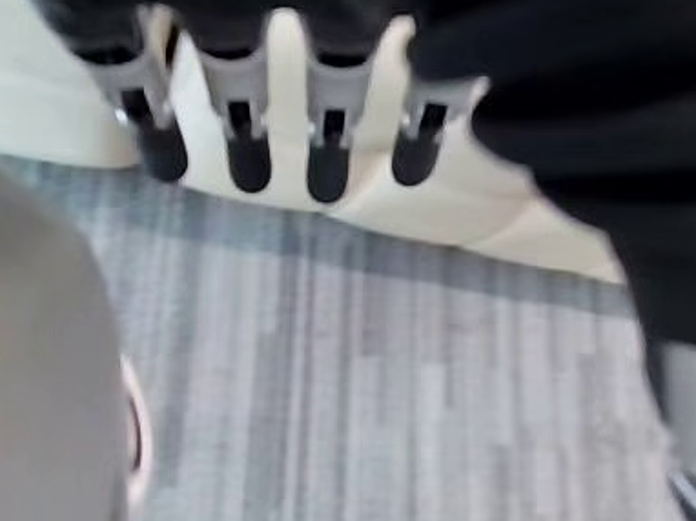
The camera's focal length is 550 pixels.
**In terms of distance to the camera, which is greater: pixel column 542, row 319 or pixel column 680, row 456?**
pixel column 542, row 319

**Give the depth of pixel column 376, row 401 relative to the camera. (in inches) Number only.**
26.4

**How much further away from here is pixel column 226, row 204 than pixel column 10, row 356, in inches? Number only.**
20.7

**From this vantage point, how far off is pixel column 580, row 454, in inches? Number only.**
31.2

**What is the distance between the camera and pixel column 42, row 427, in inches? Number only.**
5.4

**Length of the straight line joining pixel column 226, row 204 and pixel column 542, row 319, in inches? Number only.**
19.1

